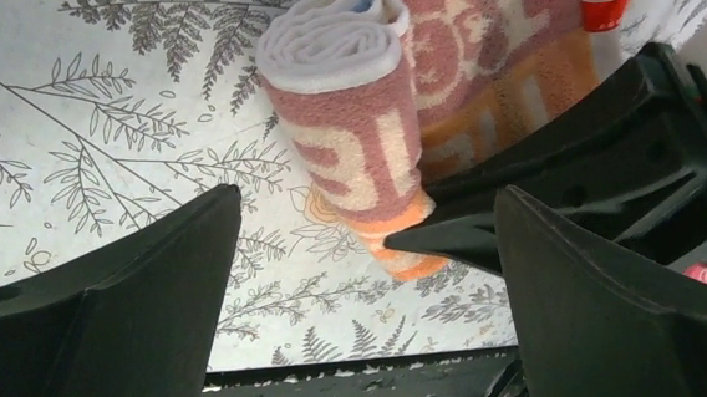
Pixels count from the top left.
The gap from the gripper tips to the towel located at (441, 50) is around 8.3cm.
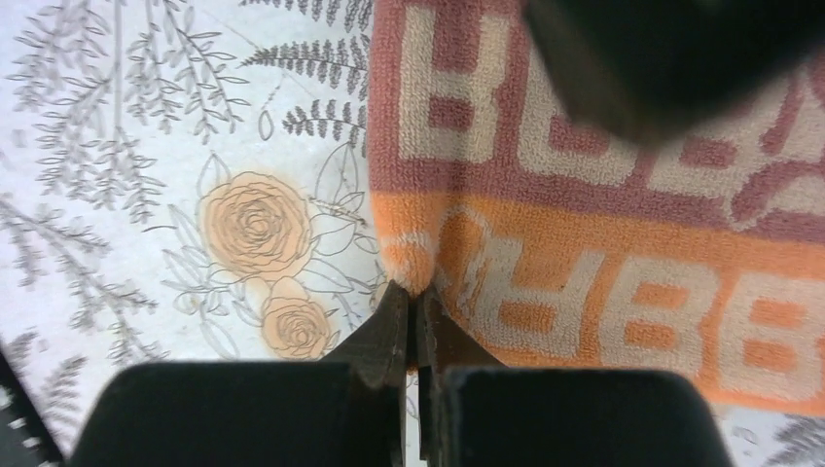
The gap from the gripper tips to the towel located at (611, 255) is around 6.9cm.
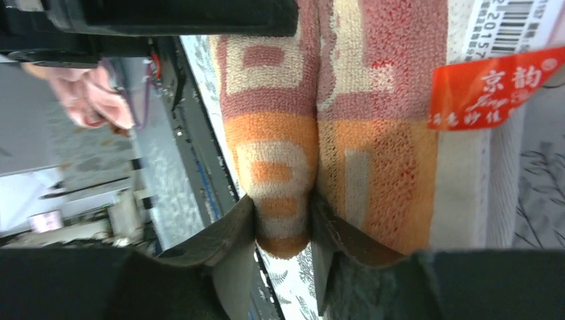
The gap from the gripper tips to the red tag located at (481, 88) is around 9.8cm.
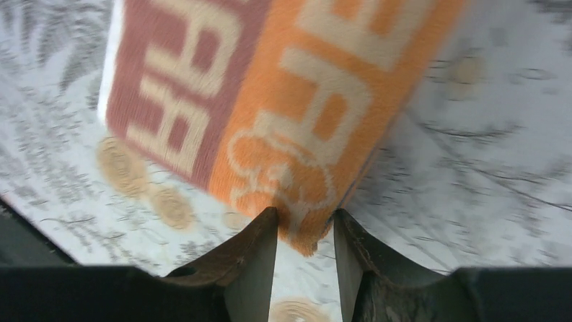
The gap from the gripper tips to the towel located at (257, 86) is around 6.2cm.
